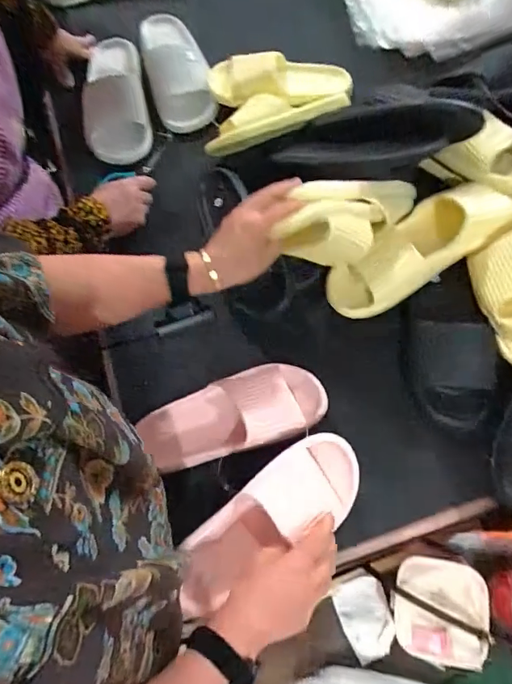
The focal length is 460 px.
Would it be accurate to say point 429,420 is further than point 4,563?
Yes

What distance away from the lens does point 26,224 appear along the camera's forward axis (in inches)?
23.70

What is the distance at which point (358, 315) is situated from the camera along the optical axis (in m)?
0.654

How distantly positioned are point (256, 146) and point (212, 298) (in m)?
0.291

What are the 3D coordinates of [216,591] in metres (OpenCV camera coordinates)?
(-0.044, 0.274, 0.510)

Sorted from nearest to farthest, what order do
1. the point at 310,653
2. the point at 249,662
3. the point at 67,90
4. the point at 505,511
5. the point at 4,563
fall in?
the point at 4,563 → the point at 249,662 → the point at 505,511 → the point at 310,653 → the point at 67,90

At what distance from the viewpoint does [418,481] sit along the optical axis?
0.600m

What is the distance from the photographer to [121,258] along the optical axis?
1.657 feet

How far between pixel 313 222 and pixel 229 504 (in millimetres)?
329

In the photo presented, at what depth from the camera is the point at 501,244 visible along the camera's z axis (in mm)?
597

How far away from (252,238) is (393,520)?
0.390 m

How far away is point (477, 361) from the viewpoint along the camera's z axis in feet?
1.978

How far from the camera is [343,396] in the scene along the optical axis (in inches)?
25.45

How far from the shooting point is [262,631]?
1.415 ft

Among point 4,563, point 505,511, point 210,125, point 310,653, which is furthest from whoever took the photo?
point 210,125

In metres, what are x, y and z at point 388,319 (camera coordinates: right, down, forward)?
(0.183, -0.031, 0.640)

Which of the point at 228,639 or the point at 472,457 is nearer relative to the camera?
the point at 228,639

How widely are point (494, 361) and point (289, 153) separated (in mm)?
428

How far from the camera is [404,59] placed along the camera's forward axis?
0.872 meters

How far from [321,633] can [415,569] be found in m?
0.167

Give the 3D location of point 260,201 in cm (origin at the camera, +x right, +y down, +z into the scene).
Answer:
(0.5, -15.5, 51.3)

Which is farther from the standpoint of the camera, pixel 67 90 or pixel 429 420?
pixel 67 90

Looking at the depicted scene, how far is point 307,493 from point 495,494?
0.798ft
